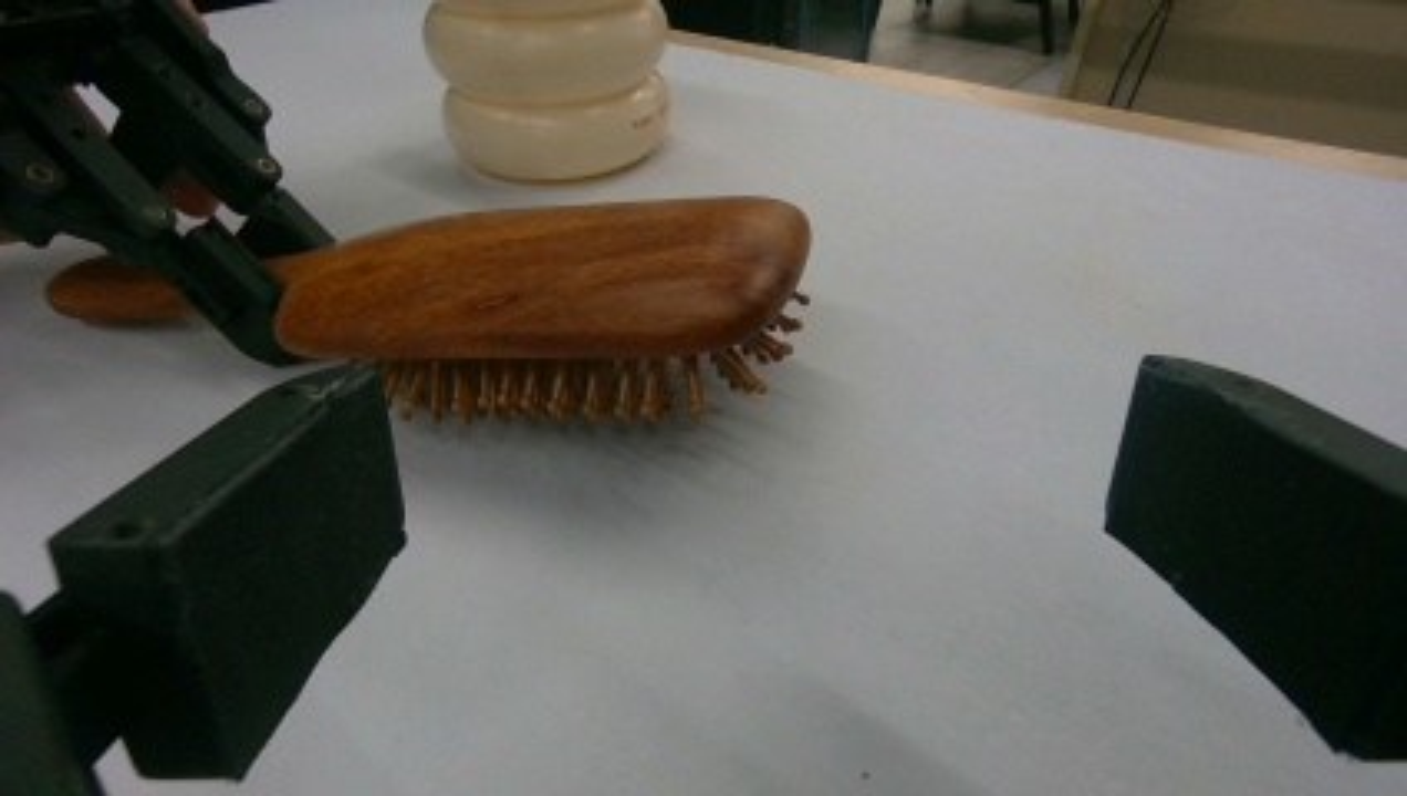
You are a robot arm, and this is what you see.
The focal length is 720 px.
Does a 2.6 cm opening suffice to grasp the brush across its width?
No.
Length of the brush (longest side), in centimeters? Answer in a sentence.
Based on the photo, the length of the brush is estimated at 15.2 cm.
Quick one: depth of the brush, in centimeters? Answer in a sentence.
The range from the camera to the brush is 15.9 cm.
